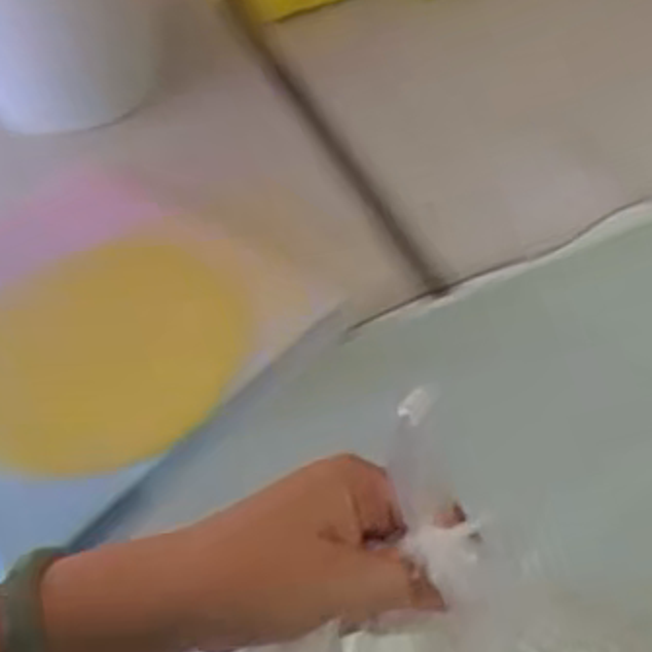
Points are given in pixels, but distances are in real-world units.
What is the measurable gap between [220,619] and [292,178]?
26.15 inches

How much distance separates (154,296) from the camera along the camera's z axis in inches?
34.40

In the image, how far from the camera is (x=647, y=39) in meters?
1.289

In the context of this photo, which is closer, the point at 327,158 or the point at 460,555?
the point at 460,555

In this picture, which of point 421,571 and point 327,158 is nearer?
point 421,571

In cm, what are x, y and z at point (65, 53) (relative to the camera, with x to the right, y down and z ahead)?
(-23.1, -24.1, 99.9)

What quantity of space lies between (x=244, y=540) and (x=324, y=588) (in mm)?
35

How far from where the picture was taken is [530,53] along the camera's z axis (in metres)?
1.316

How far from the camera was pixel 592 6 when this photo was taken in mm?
1298

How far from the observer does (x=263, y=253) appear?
2.930 feet

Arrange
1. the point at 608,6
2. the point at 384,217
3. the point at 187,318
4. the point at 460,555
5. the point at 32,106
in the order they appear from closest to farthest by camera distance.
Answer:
1. the point at 460,555
2. the point at 187,318
3. the point at 384,217
4. the point at 32,106
5. the point at 608,6

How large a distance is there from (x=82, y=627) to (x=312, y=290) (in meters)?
0.425

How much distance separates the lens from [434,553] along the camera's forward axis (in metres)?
0.416

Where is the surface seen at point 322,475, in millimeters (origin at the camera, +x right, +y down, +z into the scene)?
(-1, 56, 431)

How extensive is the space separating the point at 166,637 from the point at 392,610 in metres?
0.086

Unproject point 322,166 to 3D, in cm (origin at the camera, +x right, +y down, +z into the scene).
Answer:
(-0.4, -14.6, 102.9)

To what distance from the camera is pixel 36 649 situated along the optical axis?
445 mm

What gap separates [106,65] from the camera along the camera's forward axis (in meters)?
1.037

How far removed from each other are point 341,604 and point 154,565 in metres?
0.073

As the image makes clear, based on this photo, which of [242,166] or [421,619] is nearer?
[421,619]

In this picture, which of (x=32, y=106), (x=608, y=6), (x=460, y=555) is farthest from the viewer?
(x=608, y=6)

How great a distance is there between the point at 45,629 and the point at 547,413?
2.265ft

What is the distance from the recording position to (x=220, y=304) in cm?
84.4
